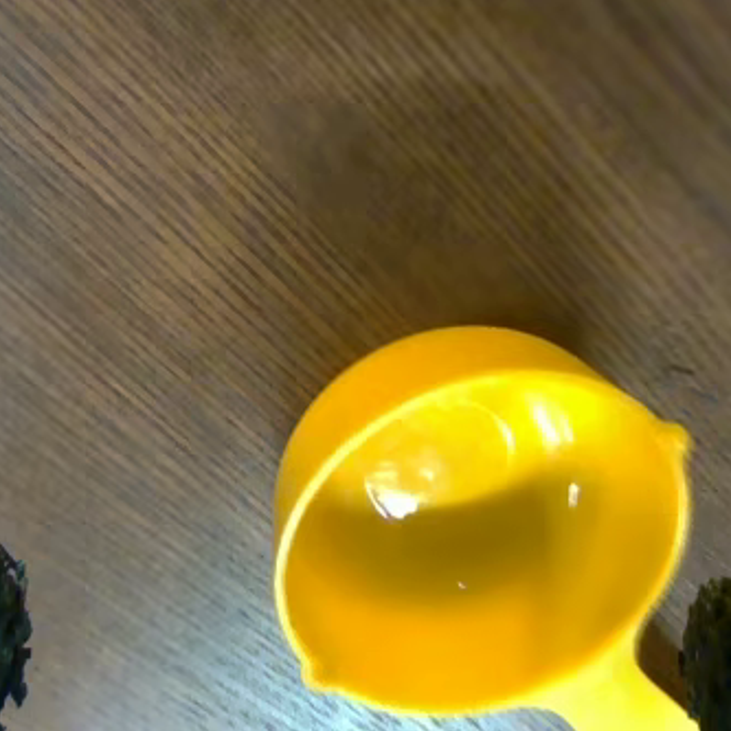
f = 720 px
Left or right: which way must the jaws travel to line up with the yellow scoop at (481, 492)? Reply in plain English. To center on the yellow scoop at (481, 492), the arm must translate right.
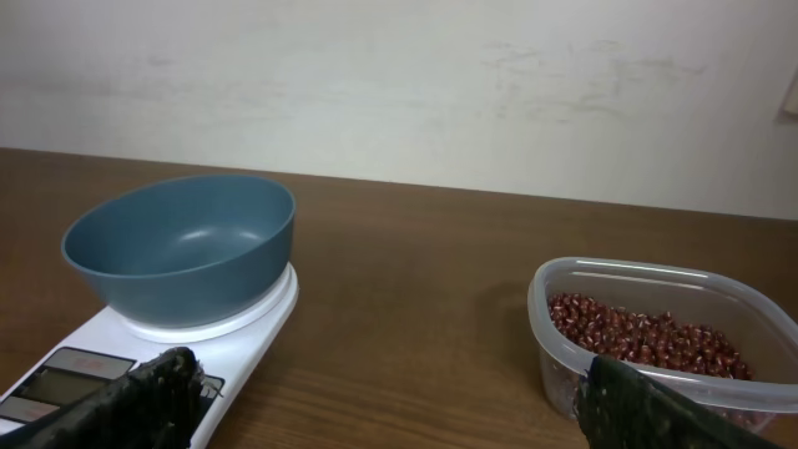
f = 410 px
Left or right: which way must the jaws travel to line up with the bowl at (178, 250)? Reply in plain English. To center on the bowl at (178, 250), the arm must translate left.
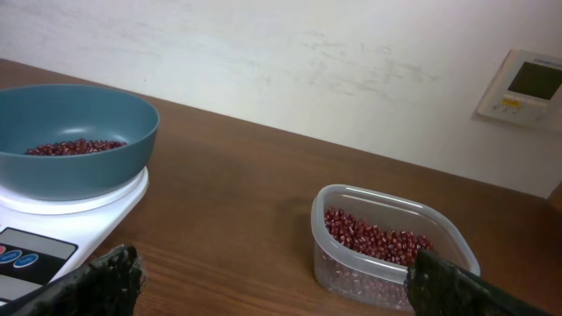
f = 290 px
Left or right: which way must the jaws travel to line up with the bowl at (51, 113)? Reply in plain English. To center on the bowl at (51, 113), the arm must translate left.
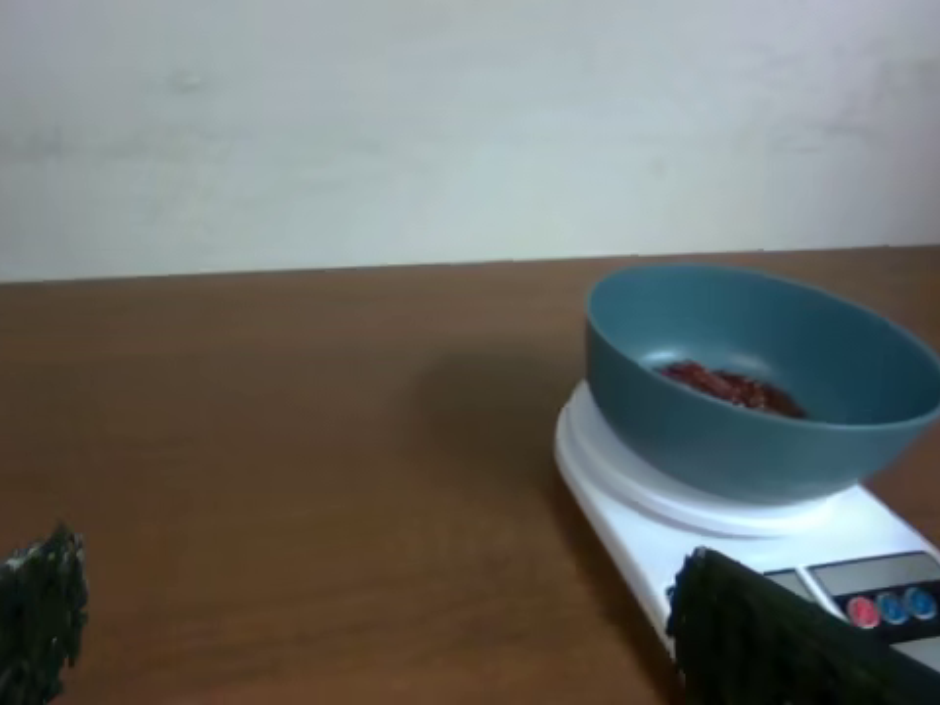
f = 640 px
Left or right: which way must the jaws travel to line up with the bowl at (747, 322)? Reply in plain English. To center on the bowl at (747, 322), the arm must translate right.
